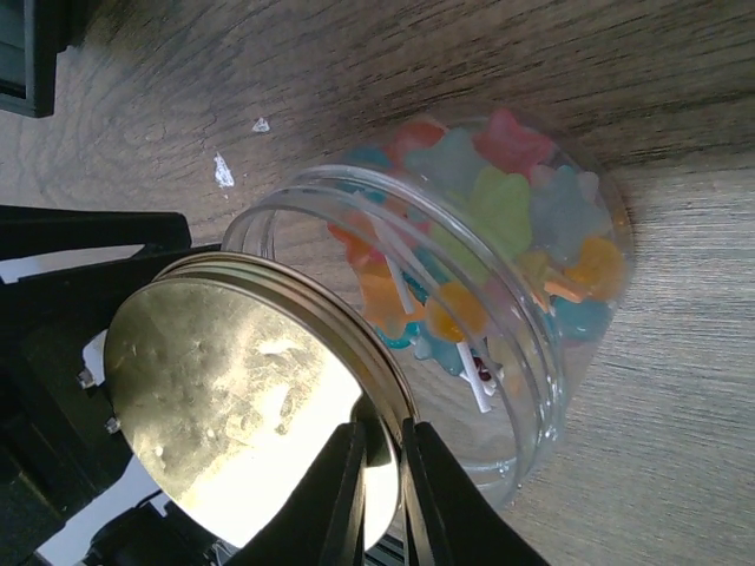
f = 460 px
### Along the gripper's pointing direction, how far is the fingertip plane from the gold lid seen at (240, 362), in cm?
1.3 cm.

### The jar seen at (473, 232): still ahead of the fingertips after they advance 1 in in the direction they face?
No.

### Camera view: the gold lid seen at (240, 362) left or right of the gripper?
Left.

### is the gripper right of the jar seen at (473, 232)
No.

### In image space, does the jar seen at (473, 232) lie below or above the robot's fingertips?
Above.

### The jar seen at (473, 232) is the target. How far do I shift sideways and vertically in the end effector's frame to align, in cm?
Right: 1.7 cm, up: 4.3 cm.

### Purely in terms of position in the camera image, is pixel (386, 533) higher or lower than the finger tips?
Lower.

